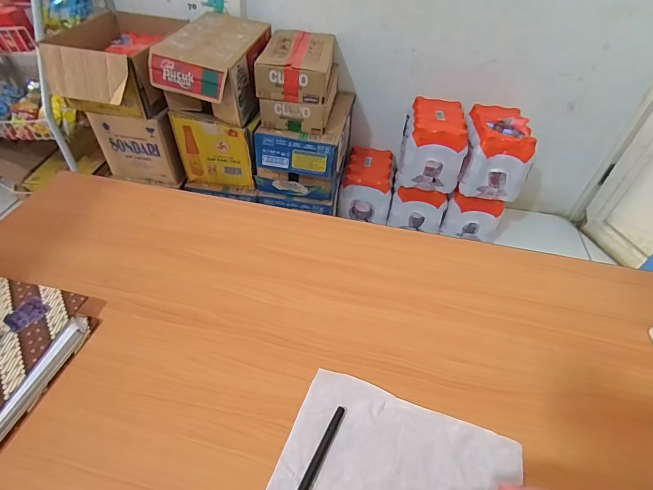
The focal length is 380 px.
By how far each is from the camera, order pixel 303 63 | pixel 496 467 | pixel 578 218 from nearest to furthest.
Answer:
pixel 496 467 → pixel 303 63 → pixel 578 218

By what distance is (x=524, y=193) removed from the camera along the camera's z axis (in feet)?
5.548

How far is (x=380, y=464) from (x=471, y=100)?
4.849 feet

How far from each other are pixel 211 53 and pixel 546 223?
1.501 m

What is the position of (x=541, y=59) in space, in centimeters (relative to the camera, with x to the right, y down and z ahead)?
(77.7, -67.0, 136.2)

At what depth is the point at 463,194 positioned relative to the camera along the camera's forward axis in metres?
1.401

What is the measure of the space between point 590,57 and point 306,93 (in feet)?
3.396

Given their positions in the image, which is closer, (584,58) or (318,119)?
(318,119)

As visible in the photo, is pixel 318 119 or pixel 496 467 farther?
pixel 318 119

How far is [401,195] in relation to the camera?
1.456 metres

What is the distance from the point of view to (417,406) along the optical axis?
0.339 metres

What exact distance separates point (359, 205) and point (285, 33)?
0.685 m

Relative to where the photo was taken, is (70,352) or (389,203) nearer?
(70,352)

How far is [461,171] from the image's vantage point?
1.381 metres

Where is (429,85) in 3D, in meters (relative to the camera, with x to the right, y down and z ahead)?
(0.403, -0.624, 1.478)

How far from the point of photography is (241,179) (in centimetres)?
135.7

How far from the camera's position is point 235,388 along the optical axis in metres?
0.352

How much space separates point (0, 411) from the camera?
0.306 meters

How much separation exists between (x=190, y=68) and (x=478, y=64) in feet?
3.361

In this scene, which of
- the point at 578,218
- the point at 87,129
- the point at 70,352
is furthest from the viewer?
the point at 578,218

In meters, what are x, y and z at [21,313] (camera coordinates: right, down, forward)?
(-0.293, 0.065, 0.363)

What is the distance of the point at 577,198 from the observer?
1618mm

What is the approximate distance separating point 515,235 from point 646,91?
0.668 metres
